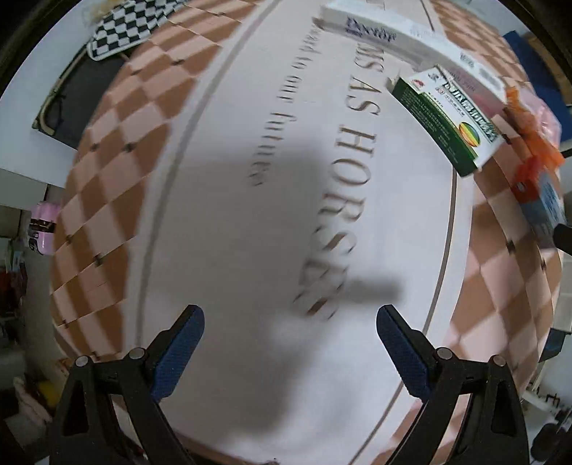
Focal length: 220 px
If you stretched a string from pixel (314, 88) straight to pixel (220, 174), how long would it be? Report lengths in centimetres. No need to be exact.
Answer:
approx 11 cm
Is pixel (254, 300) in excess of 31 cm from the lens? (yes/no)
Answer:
no
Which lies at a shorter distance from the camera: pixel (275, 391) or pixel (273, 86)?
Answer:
That's pixel (275, 391).
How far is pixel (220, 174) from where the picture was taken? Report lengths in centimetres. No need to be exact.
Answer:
It's 16 cm away.
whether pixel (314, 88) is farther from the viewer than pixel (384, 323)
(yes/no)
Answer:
yes
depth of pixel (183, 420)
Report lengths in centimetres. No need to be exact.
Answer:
It's roughly 14 cm from the lens.
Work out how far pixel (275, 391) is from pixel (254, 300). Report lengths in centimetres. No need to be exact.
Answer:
Looks like 8 cm.
